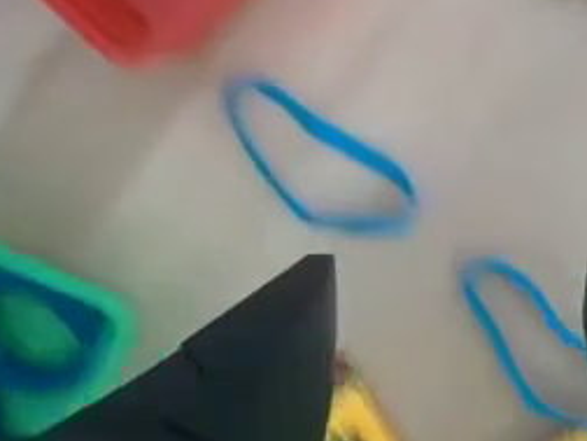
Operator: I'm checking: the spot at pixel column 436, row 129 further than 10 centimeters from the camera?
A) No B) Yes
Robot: B
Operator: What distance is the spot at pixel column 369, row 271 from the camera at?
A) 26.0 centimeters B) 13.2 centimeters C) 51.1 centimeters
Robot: A
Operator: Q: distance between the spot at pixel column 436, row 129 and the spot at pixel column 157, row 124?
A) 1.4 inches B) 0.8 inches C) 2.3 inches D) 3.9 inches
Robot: D
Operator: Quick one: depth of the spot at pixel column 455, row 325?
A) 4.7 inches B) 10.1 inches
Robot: B
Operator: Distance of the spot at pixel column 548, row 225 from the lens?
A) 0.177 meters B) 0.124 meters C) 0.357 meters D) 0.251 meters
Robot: D
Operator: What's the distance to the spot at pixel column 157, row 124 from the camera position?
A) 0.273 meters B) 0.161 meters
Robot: A
